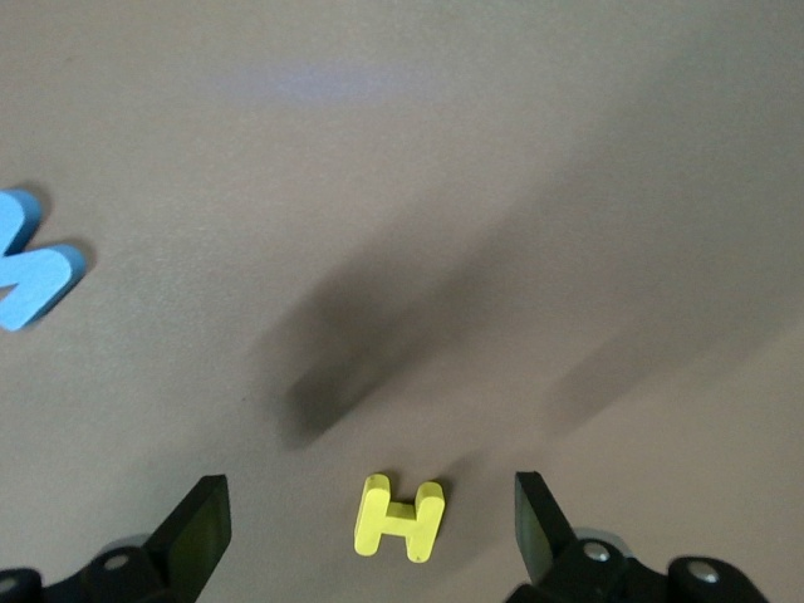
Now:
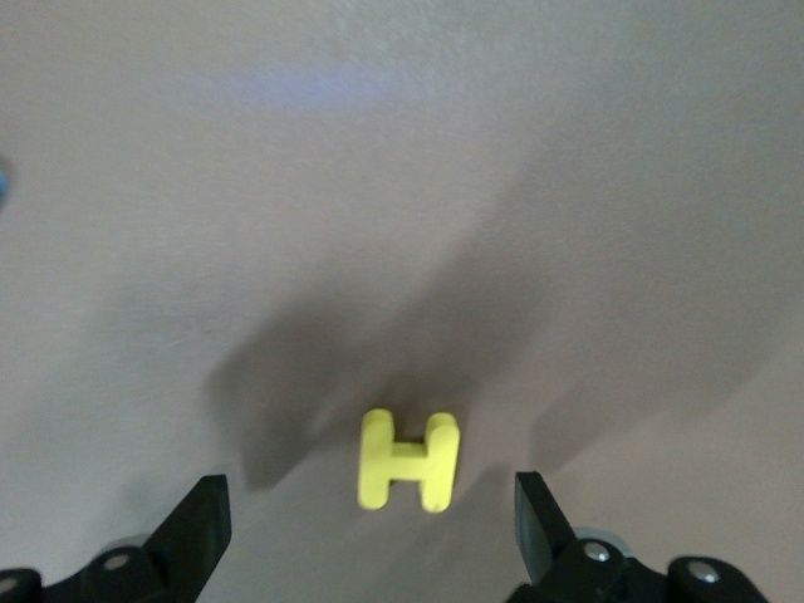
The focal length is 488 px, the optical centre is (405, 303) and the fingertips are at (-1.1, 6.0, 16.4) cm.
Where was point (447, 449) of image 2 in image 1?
[434, 513]
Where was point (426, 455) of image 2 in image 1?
[415, 517]
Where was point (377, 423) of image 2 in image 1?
[377, 488]
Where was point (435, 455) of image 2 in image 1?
[422, 518]
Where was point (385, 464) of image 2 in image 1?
[378, 521]
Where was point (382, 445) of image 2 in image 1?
[378, 506]
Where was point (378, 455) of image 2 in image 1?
[373, 514]
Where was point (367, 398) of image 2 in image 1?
[370, 459]
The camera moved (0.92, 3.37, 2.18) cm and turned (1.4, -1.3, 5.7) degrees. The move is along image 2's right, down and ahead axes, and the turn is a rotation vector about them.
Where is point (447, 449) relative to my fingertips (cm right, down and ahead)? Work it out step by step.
In image 1: (434, 513)
Lens distortion: small
Corrected for the turn = (434, 513) rotated by (-1.4, 1.3, -5.7) degrees = (467, 523)
Disparity in y = 523 - 449 = 74 px
Pixels from centre = 523 - 303 = 220 px
Depth = (focal length * move down - pixels from centre * move ahead) / disparity = (488 * 3.37 - 220 * 2.18) / 74 = (1644.56 - 479.6) / 74 = 1164.96 / 74 = 15.7 cm
Right of the camera = (x - centre x) * depth / focal length = (447 - 405) * 15.7 / 488 = 1.4 cm
Down from the camera = (y - centre y) * depth / focal length = (449 - 303) * 15.7 / 488 = 4.7 cm
Offset = (right, down, depth) - fingertips = (1.4, 4.7, 15.7) - (-1.1, 6.0, 16.4) = (2.5, -1.3, -0.7) cm
Would the fingertips close on that exact spot? maybe
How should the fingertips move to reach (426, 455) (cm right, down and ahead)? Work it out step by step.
In image 1: (415, 517)
Lens distortion: small
Corrected for the turn = (415, 517) rotated by (-1.4, 1.3, -5.7) degrees = (448, 529)
Disparity in y = 529 - 455 = 74 px
Pixels from centre = 529 - 303 = 226 px
Depth = (focal length * move down - pixels from centre * move ahead) / disparity = (488 * 3.37 - 226 * 2.18) / 74 = (1644.56 - 492.68) / 74 = 1151.88 / 74 = 15.6 cm
Right of the camera = (x - centre x) * depth / focal length = (426 - 405) * 15.6 / 488 = 0.7 cm
Down from the camera = (y - centre y) * depth / focal length = (455 - 303) * 15.6 / 488 = 4.9 cm
Offset = (right, down, depth) - fingertips = (0.7, 4.9, 15.6) - (-1.1, 6.0, 16.4) = (1.8, -1.1, -0.8) cm
Would the fingertips close on that exact spot? maybe
